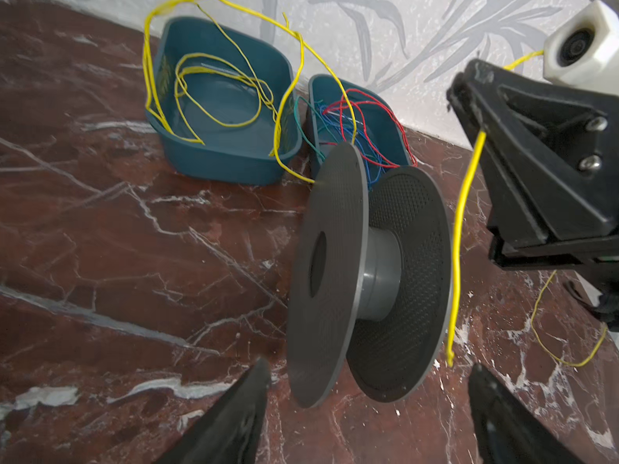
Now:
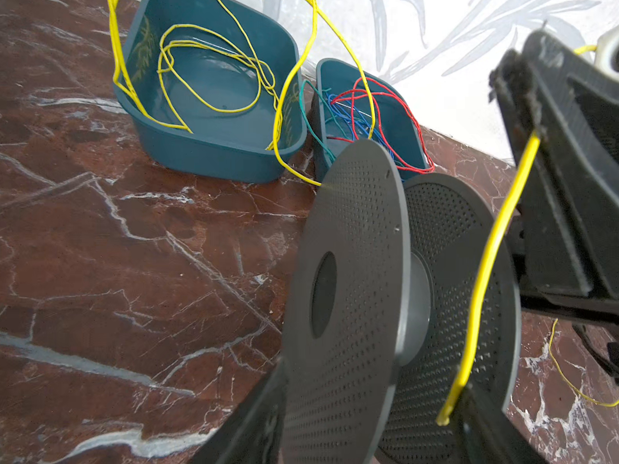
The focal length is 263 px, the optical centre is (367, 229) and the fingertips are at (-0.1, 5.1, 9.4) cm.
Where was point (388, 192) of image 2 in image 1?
[357, 180]
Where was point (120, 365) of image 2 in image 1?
[161, 330]
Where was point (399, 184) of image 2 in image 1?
[362, 172]
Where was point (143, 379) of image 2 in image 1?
[178, 340]
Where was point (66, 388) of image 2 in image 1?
[122, 346]
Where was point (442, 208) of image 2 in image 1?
[409, 193]
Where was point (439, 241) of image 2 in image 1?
[406, 218]
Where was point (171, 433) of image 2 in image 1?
[203, 381]
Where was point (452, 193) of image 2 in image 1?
[415, 179]
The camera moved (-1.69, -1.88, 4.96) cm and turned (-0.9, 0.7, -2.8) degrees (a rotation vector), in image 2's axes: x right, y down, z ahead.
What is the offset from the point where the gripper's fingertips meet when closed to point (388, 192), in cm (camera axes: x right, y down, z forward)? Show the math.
Match in image 1: (357, 180)
Lens distortion: small
Without the rotation = (357, 180) rotated by (0.9, -0.7, 2.8) degrees = (356, 175)
Shift in x = 356 − 388 = -32 px
Pixels from centre = 356 − 367 = -11 px
Depth = (focal length × move right − pixels from centre × move ahead) ÷ shift = (263 × (-1.69) − (-11) × 4.96) ÷ (-32) = (-444.47 − (-54.56)) ÷ (-32) = -389.91 ÷ (-32) = 12.2 cm
Right of the camera = (x − centre x) × depth ÷ focal length = (388 − 367) × 12.2 ÷ 263 = 1.0 cm
Down from the camera = (y − centre y) × depth ÷ focal length = (192 − 229) × 12.2 ÷ 263 = -1.7 cm
Offset = (right, down, depth) − fingertips = (1.0, -1.7, 12.2) − (-0.1, 5.1, 9.4) = (1.1, -6.8, 2.8) cm
Between the fingers? no
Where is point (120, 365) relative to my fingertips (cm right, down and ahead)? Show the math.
Match in image 1: (161, 330)
Lens distortion: small
Without the rotation = (161, 330) rotated by (0.9, -0.7, 2.8) degrees = (152, 316)
Shift in y = 316 − 365 = -49 px
Pixels from centre = 316 − 229 = 87 px
Depth = (focal length × move down − pixels from centre × move ahead) ÷ shift = (263 × (-1.88) − 87 × 4.96) ÷ (-49) = (-494.44 − 431.52) ÷ (-49) = -925.96 ÷ (-49) = 18.9 cm
Right of the camera ≈ -17.8 cm
Down from the camera ≈ 9.1 cm
Offset = (right, down, depth) − fingertips = (-17.8, 9.1, 18.9) − (-0.1, 5.1, 9.4) = (-17.7, 4.0, 9.5) cm
Between the fingers? no
